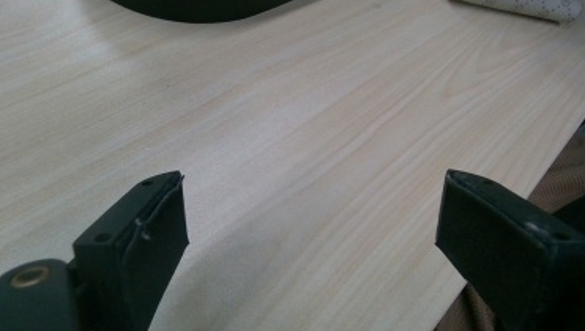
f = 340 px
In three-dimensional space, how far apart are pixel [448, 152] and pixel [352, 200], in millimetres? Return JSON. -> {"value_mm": 70}
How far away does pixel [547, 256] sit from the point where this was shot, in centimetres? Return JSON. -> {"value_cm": 6.4}
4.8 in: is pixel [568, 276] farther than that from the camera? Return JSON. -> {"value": false}
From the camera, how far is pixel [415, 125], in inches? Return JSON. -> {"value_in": 7.8}
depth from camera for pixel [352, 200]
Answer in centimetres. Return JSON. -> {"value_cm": 16.5}
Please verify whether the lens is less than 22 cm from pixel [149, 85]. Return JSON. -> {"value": true}
